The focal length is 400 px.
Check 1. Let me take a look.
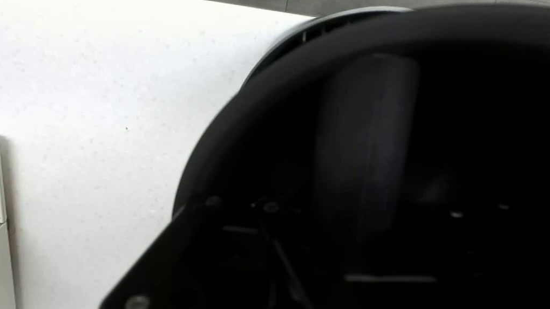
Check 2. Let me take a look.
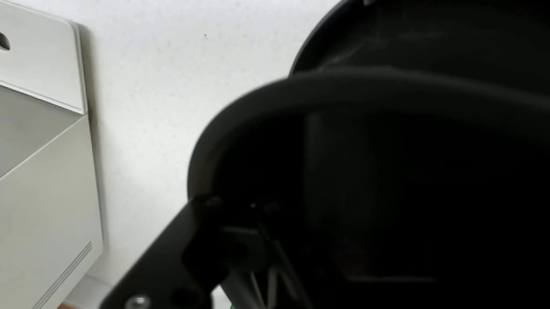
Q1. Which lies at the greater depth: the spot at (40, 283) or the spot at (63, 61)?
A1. The spot at (40, 283) is the farther one.

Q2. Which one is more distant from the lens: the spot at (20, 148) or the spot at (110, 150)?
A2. It's the spot at (110, 150).

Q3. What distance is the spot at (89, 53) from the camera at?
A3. The spot at (89, 53) sits about 38.5 centimetres away.

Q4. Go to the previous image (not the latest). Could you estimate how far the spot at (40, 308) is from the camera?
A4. Approximately 46.9 centimetres.

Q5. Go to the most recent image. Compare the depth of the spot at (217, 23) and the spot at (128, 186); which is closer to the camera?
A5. Looks like the spot at (217, 23).

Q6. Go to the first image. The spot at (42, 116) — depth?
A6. That's 38.0 centimetres.

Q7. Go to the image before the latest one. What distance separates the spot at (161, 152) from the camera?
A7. The spot at (161, 152) sits about 39.6 centimetres away.

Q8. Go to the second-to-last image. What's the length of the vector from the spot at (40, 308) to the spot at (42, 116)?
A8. Straight line: 24.5 centimetres.

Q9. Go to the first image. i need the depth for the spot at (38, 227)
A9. The camera is 42.7 centimetres from the spot at (38, 227).

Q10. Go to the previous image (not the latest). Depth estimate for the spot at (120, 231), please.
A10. It's 43.0 centimetres away.

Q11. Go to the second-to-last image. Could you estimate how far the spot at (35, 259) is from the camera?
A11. It's about 44.3 centimetres away.

